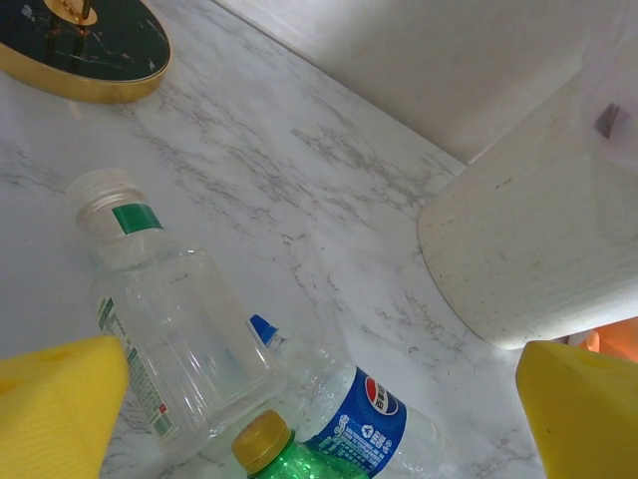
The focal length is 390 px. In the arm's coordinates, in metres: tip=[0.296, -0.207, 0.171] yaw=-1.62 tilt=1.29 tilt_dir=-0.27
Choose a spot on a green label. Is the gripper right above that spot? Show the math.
Green label: pixel (136, 217)
Where the gripper would land: (132, 458)
Gap right in the image ≈ -0.043 m
Gap up in the image ≈ 0.109 m
Image right, in the arm's axes = (cos(yaw), sin(yaw)) = (cos(-1.62), sin(-1.62)) = (-0.049, -0.999)
Image up, in the arm's axes = (-sin(yaw), cos(yaw)) = (0.999, -0.049)
Move = gap right × image right + gap up × image up = -0.043 × (-0.049, -0.999) + 0.109 × (0.999, -0.049) = (0.111, 0.038) m
New position = tip + move = (0.296, -0.207) + (0.111, 0.038) = (0.407, -0.169) m
Length of the move = √(0.111² + 0.038²) = 0.117 m
Lined up (within 0.02 m)? 0.117 ≥ 0.02, so no
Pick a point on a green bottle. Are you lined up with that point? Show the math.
Green bottle: pixel (266, 451)
Where the gripper would land: (132, 458)
Gap right in the image ≈ 0.054 m
Gap up in the image ≈ 0.004 m
Image right, in the arm's axes = (cos(yaw), sin(yaw)) = (cos(-1.62), sin(-1.62)) = (-0.049, -0.999)
Image up, in the arm's axes = (-sin(yaw), cos(yaw)) = (0.999, -0.049)
Move = gap right × image right + gap up × image up = 0.054 × (-0.049, -0.999) + 0.004 × (0.999, -0.049) = (0.001, -0.054) m
New position = tip + move = (0.296, -0.207) + (0.001, -0.054) = (0.297, -0.261) m
Length of the move = √(0.001² + (-0.054)²) = 0.054 m
Lined up (within 0.02 m)? 0.054 ≥ 0.02, so no
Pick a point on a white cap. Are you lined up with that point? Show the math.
White cap: pixel (96, 185)
Where the gripper would land: (132, 458)
Gap right in the image ≈ -0.069 m
Gap up in the image ≈ 0.124 m
Image right, in the arm's axes = (cos(yaw), sin(yaw)) = (cos(-1.62), sin(-1.62)) = (-0.049, -0.999)
Image up, in the arm's axes = (-sin(yaw), cos(yaw)) = (0.999, -0.049)
Move = gap right × image right + gap up × image up = -0.069 × (-0.049, -0.999) + 0.124 × (0.999, -0.049) = (0.127, 0.063) m
New position = tip + move = (0.296, -0.207) + (0.127, 0.063) = (0.423, -0.144) m
Length of the move = √(0.127² + 0.063²) = 0.142 m
Lined up (within 0.02 m)? 0.142 ≥ 0.02, so no
